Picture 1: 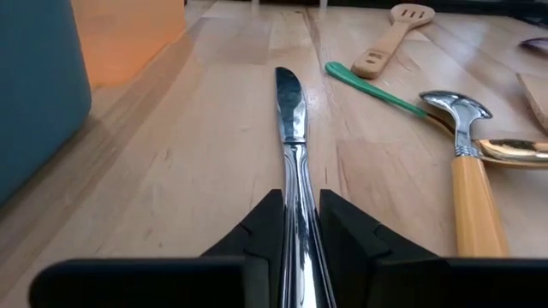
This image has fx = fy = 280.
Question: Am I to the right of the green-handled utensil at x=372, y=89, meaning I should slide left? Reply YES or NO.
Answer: NO

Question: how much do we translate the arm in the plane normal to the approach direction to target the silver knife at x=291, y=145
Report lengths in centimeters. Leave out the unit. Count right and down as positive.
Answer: -0.1, -0.4

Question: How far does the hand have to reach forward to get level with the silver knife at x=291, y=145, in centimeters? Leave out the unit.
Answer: 6.3

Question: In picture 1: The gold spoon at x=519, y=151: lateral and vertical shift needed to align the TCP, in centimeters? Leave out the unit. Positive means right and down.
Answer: 12.5, -0.6

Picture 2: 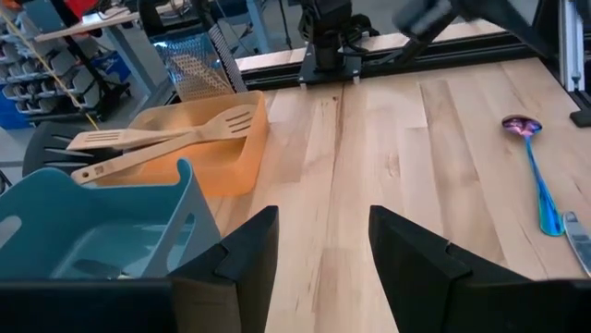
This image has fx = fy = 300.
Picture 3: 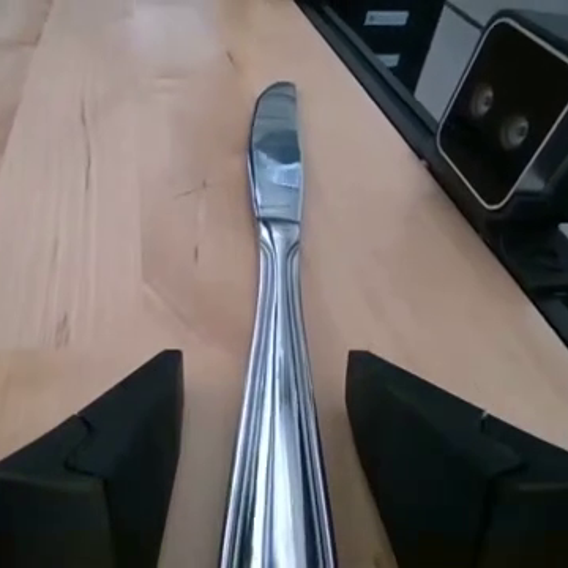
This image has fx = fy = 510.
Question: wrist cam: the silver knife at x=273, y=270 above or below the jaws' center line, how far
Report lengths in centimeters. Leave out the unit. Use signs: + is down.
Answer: -1.7

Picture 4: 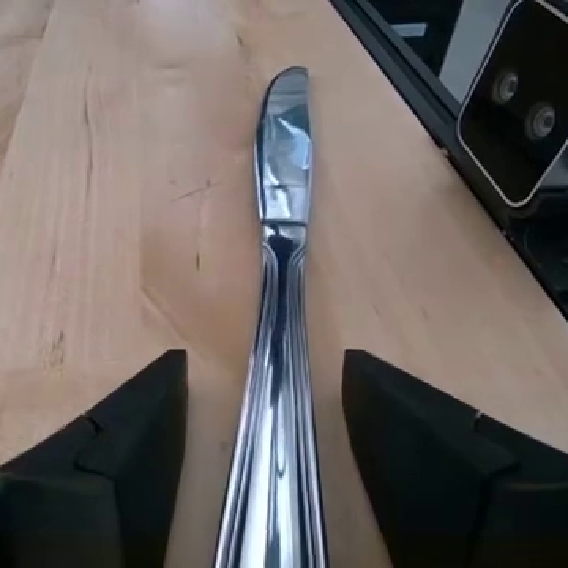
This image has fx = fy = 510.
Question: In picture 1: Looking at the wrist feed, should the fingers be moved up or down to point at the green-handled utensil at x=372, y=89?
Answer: up

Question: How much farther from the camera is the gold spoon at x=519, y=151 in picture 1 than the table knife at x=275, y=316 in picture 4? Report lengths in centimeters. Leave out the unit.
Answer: 5.2

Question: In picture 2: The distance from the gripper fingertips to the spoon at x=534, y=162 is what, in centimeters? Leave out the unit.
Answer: 37.5

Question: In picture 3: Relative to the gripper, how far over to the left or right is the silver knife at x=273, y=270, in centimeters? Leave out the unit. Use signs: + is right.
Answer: 0.3

